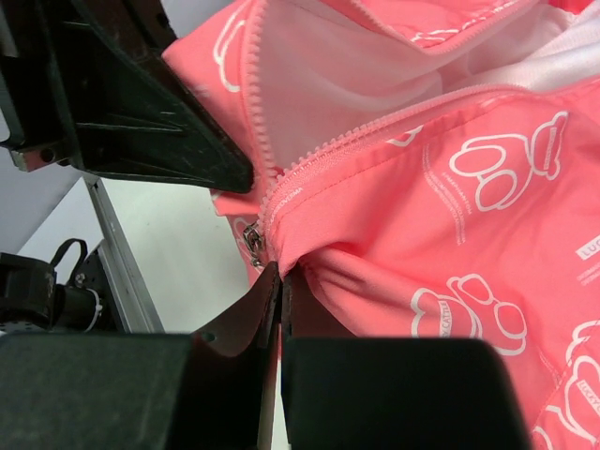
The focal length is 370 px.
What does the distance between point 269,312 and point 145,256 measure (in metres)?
0.479

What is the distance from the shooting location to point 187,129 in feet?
0.517

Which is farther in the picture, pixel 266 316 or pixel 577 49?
pixel 577 49

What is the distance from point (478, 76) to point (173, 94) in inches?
9.78

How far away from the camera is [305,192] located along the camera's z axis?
13.2cm

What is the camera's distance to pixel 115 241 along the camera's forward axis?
0.572m

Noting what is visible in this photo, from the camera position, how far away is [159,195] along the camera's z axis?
0.557 metres

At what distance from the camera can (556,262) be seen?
21.0cm

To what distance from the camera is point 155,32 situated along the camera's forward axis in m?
0.161

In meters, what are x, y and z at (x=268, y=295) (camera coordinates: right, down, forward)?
(-0.009, 0.019, 0.106)

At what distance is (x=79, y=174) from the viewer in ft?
2.314

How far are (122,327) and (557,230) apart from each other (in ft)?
1.619

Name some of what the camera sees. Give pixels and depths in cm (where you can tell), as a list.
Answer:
- zipper teeth (357,136)
- fabric (421,244)
- slider (252,239): 14.5 cm

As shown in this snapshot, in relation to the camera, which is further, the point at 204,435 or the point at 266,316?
the point at 266,316

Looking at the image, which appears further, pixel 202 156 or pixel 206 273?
pixel 206 273

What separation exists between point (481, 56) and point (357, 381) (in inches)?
12.59

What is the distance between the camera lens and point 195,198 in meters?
0.509

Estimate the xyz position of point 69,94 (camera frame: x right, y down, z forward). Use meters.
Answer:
(-0.098, -0.058, 0.154)
